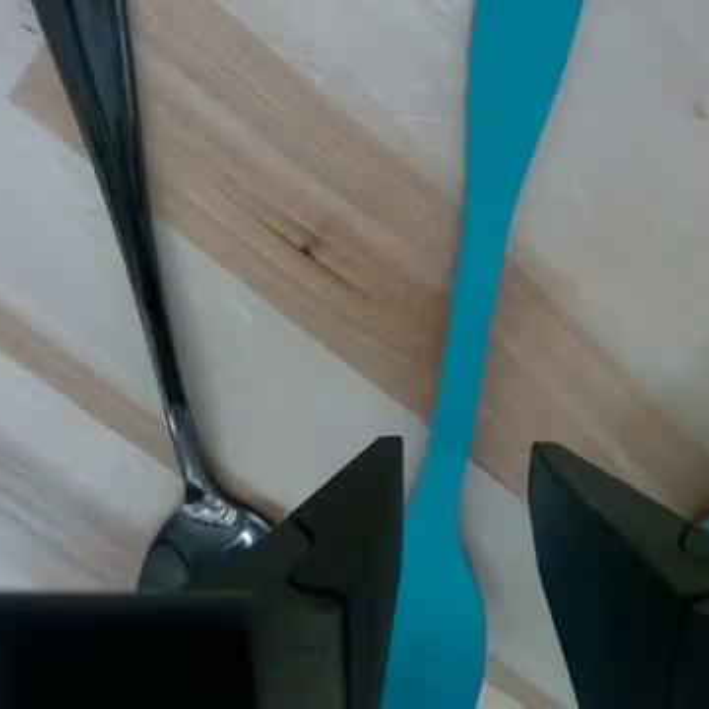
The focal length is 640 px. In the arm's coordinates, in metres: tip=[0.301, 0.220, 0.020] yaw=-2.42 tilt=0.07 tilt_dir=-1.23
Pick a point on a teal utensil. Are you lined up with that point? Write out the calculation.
Teal utensil: at (469, 335)
Where the gripper would land: (456, 402)
Error right in the picture ≈ 0.002 m
Error up in the picture ≈ 0.014 m
Picture right, in the arm's axes = (cos(yaw), sin(yaw)) = (cos(-2.42), sin(-2.42)) = (-0.751, -0.661)
Picture up, in the arm's axes = (-sin(yaw), cos(yaw)) = (0.661, -0.751)
Move = error right × picture right + error up × picture up = 0.002 × (-0.751, -0.661) + 0.014 × (0.661, -0.751) = (0.008, -0.012) m
Target = tip + move = (0.301, 0.220) + (0.008, -0.012) = (0.309, 0.208) m
Distance to move = √(0.008² + (-0.012)²) = 0.014 m
Lined up (within 0.02 m)? 0.014 < 0.02, so yes
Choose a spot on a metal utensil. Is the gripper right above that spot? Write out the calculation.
Metal utensil: at (134, 257)
Where the gripper would land: (456, 402)
Error right in the picture ≈ -0.064 m
Error up in the picture ≈ 0.031 m
Picture right, in the arm's axes = (cos(yaw), sin(yaw)) = (cos(-2.42), sin(-2.42)) = (-0.751, -0.661)
Picture up, in the arm's axes = (-sin(yaw), cos(yaw)) = (0.661, -0.751)
Move = error right × picture right + error up × picture up = -0.064 × (-0.751, -0.661) + 0.031 × (0.661, -0.751) = (0.069, 0.019) m
Target = tip + move = (0.301, 0.220) + (0.069, 0.019) = (0.370, 0.239) m
Distance to move = √(0.069² + 0.019²) = 0.072 m
Lined up (within 0.02 m)? 0.072 ≥ 0.02, so no
